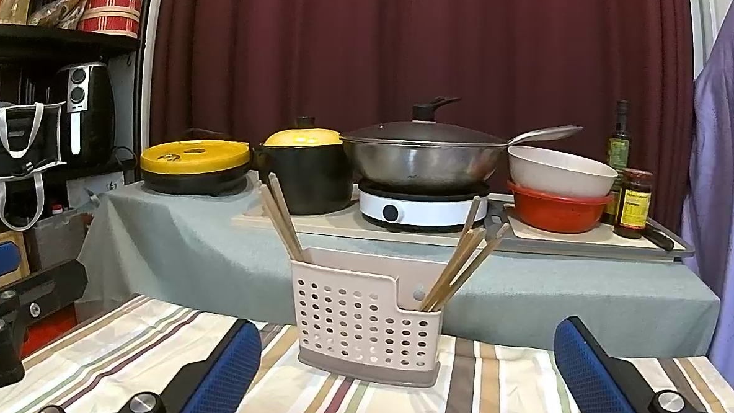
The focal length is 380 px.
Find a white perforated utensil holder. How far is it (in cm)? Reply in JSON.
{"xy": [361, 326], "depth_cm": 43.4}
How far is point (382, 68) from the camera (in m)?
1.07
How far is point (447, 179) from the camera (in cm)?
64.3
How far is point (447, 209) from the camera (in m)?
0.65
